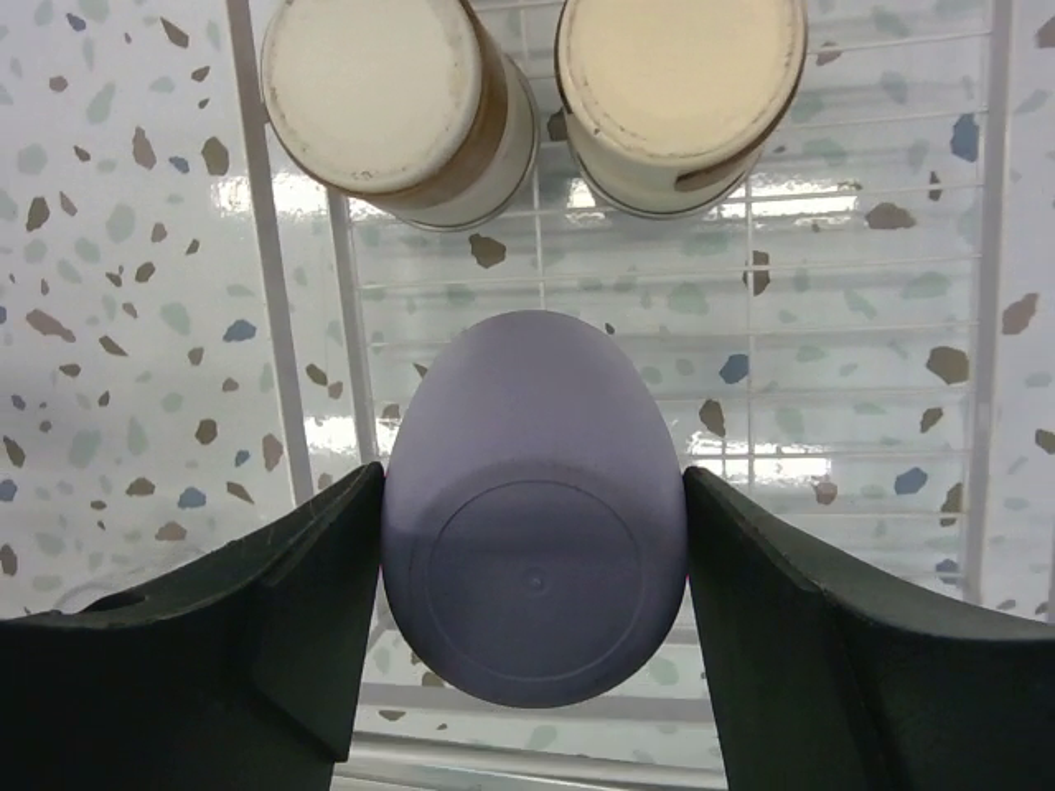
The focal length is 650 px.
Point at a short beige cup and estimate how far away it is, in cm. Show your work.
Position in the image: (676, 86)
Edge pixels: (564, 108), (785, 108)
Size in pixels = 785 - 564 = 221 px
True size ~ 5.9 cm
Depth = focal length * true size / size in pixels = 650 * 5.9 / 221 = 17.4 cm
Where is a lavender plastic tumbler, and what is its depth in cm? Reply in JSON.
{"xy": [533, 531], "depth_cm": 11.0}
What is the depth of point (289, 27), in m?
0.181
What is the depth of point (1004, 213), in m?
0.281
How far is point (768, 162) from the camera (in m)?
0.290
